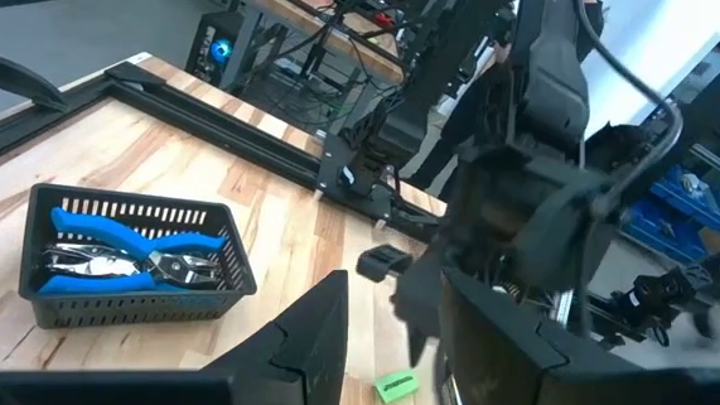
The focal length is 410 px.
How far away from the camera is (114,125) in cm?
50.7

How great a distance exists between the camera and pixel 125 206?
1.154 feet

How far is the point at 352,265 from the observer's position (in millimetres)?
524

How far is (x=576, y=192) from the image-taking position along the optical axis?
239 millimetres

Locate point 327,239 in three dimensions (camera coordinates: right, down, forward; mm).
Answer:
(-43, 49, 542)

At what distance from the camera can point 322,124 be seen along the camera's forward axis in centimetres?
277.8

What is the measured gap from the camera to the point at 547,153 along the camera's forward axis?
0.951 feet

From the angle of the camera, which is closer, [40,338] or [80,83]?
[40,338]

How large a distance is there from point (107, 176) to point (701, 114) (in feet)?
2.46

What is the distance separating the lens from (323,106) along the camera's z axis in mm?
2975

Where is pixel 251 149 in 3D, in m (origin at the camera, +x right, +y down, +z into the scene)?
(-0.157, -0.077, 0.596)

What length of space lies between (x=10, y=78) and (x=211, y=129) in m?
0.22

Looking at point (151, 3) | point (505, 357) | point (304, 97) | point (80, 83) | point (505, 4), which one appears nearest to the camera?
point (505, 357)

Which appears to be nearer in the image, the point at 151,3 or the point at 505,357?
the point at 505,357

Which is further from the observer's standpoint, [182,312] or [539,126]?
[182,312]

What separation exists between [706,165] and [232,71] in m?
5.04

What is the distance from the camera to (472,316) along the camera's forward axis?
8.1 centimetres

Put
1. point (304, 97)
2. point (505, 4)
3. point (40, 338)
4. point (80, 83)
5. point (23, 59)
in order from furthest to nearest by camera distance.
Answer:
1. point (304, 97)
2. point (23, 59)
3. point (80, 83)
4. point (505, 4)
5. point (40, 338)

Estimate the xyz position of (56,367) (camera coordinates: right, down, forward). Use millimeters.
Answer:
(-204, 111, 269)

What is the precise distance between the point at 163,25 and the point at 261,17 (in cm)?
195.6

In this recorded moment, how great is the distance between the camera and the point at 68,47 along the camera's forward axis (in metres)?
2.26

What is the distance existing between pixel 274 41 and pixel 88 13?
49.75 inches

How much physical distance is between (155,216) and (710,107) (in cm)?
69.7
